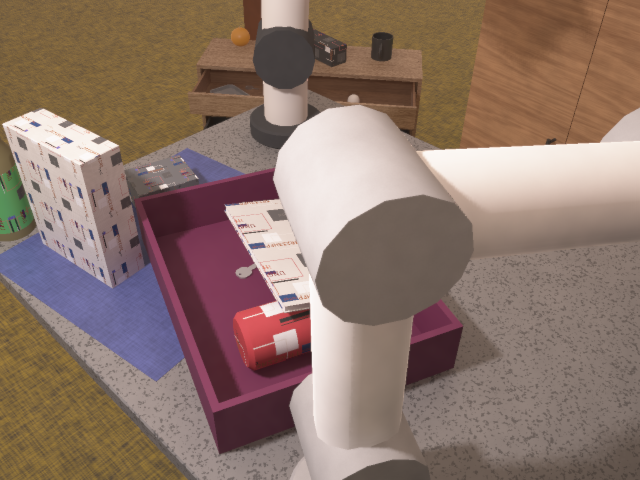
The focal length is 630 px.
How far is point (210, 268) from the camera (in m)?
0.910
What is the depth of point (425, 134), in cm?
289.6
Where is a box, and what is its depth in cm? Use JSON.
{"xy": [77, 194], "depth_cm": 79.4}
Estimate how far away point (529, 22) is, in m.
1.539
